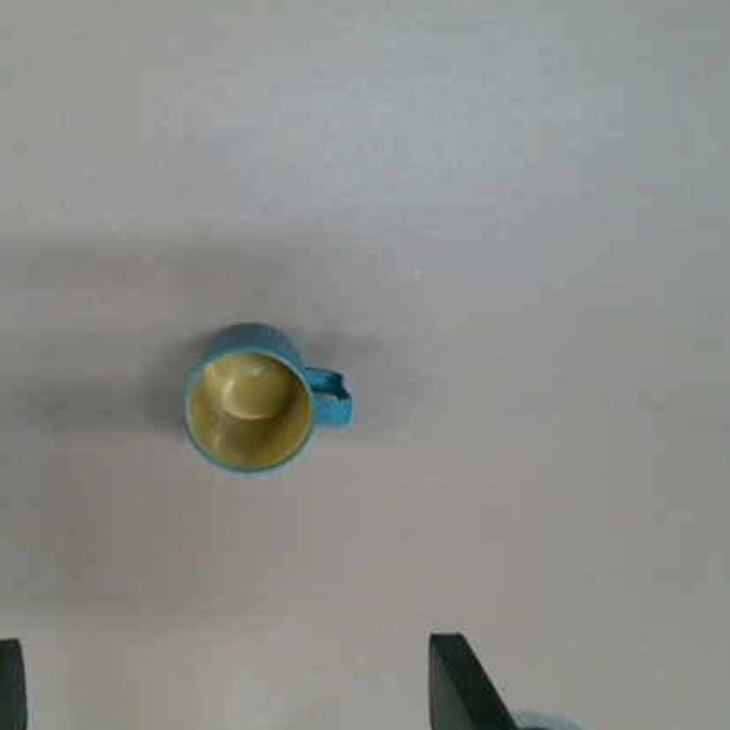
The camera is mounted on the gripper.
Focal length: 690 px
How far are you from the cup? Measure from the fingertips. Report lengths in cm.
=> Around 35 centimeters
